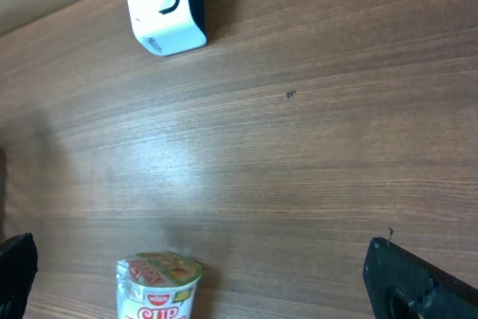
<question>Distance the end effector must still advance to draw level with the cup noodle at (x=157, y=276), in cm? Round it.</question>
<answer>20 centimetres.</answer>
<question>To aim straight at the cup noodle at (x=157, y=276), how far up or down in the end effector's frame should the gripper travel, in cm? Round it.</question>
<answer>23 centimetres down.</answer>
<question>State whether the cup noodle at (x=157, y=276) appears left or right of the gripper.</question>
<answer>Left.</answer>
